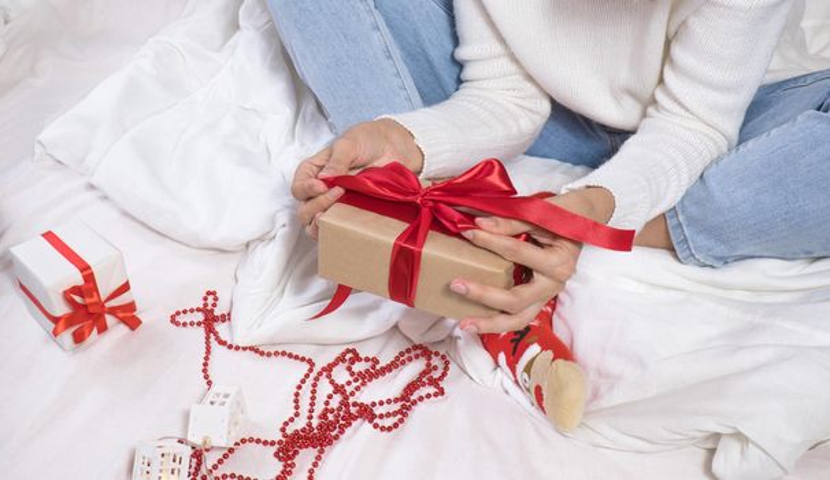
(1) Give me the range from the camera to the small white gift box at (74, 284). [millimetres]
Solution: Depth: 995 mm.
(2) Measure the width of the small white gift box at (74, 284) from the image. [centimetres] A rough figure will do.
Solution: Somewhere near 10 cm.
